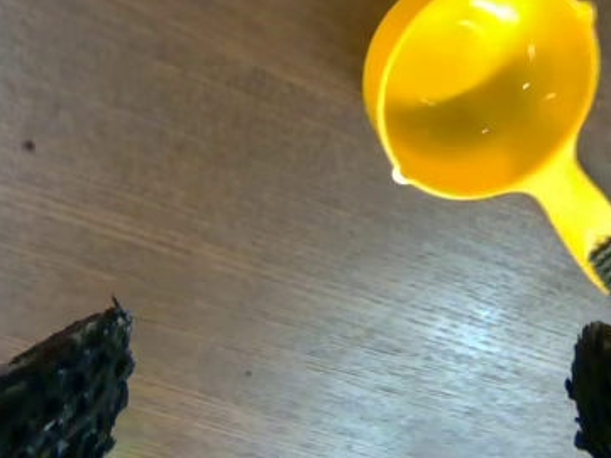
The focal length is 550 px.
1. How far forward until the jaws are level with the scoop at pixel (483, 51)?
9.8 cm.
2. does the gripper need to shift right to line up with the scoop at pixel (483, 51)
Yes.
